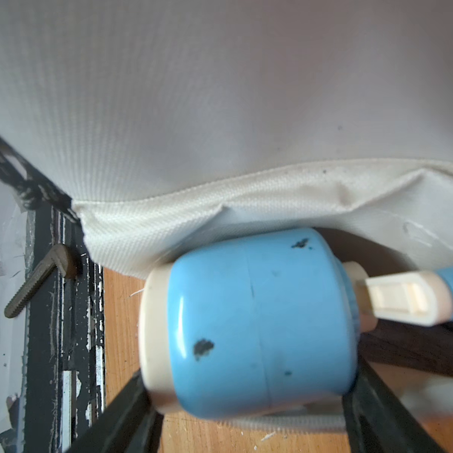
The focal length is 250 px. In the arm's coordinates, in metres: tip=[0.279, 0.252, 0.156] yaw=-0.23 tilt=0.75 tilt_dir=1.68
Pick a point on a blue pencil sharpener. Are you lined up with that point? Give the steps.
Blue pencil sharpener: at (252, 325)
Spot straight below the gripper: (256, 366)
Offset right in the picture: about 0.006 m
Offset up in the picture: about 0.017 m
Picture right, in the arm's axes = (cos(yaw), sin(yaw)) = (cos(-0.23), sin(-0.23)) = (0.974, -0.228)
Picture up, in the arm's axes = (-sin(yaw), cos(yaw)) = (0.228, 0.974)
Move = offset right * picture right + offset up * picture up = 0.006 * (0.974, -0.228) + 0.017 * (0.228, 0.974) = (0.010, 0.015) m
New position = tip + move = (0.279, 0.252) + (0.010, 0.015) = (0.289, 0.267) m
Length of the move = sqrt(0.010^2 + 0.015^2) = 0.018 m
Lined up (within 0.02 m)? 0.018 < 0.02, so yes
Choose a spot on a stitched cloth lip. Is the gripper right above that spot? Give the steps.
Stitched cloth lip: at (252, 188)
Spot straight below the gripper: (256, 366)
Offset right in the picture: about 0.008 m
Offset up in the picture: about 0.053 m
Picture right, in the arm's axes = (cos(yaw), sin(yaw)) = (cos(-0.23), sin(-0.23)) = (0.974, -0.228)
Picture up, in the arm's axes = (-sin(yaw), cos(yaw)) = (0.228, 0.974)
Move = offset right * picture right + offset up * picture up = 0.008 * (0.974, -0.228) + 0.053 * (0.228, 0.974) = (0.020, 0.050) m
New position = tip + move = (0.279, 0.252) + (0.020, 0.050) = (0.299, 0.302) m
Length of the move = sqrt(0.020^2 + 0.050^2) = 0.054 m
Lined up (within 0.02 m)? 0.054 >= 0.02, so no
